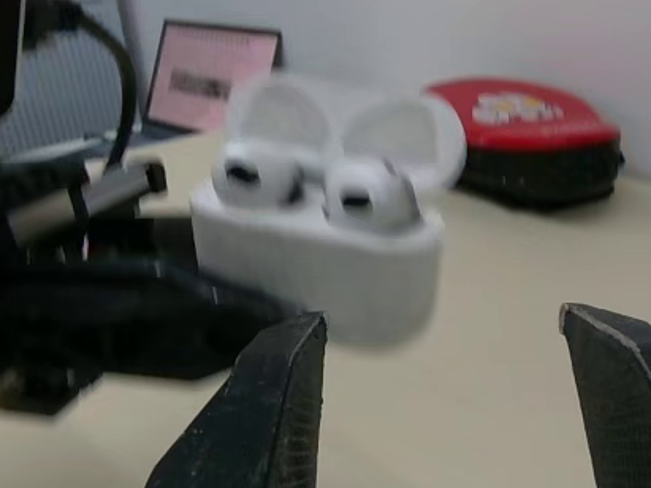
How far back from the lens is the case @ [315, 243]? 4.8 inches.
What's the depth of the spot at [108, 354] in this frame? 5.1 inches.
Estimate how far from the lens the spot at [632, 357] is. 2.8 inches.
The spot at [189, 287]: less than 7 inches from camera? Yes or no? Yes.
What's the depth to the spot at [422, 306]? 4.8 inches.
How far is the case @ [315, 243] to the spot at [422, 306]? 1.0 inches.
